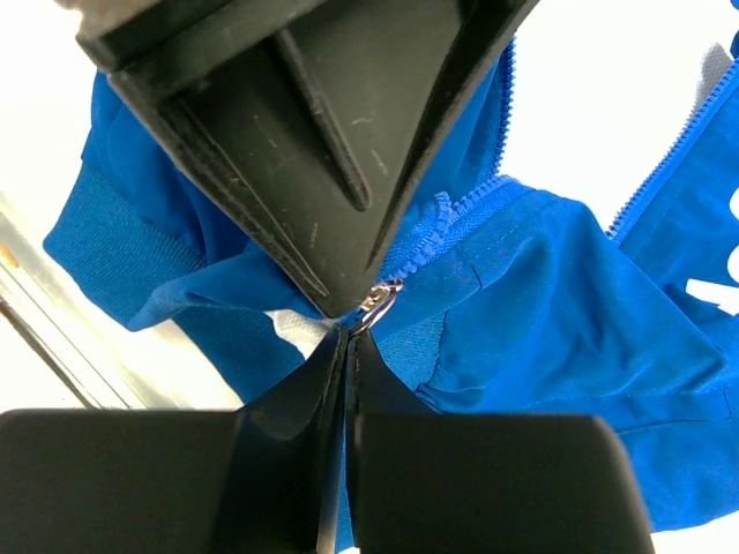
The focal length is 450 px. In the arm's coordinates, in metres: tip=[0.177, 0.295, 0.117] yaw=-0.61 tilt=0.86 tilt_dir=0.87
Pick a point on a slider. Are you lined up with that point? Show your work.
Slider: at (380, 302)
Where the gripper would land, going straight down: (339, 308)
Gap right in the image ≈ 0.009 m
Gap up in the image ≈ 0.010 m
Image right, in the arm's axes = (cos(yaw), sin(yaw)) = (cos(-0.61), sin(-0.61)) = (0.820, -0.573)
Image up, in the arm's axes = (-sin(yaw), cos(yaw)) = (0.573, 0.820)
Move = gap right × image right + gap up × image up = 0.009 × (0.820, -0.573) + 0.010 × (0.573, 0.820) = (0.013, 0.003) m
Goal = tip + move = (0.177, 0.295) + (0.013, 0.003) = (0.190, 0.298) m
Distance to move = √(0.013² + 0.003²) = 0.013 m
Lined up (within 0.02 m)? 0.013 < 0.02, so yes
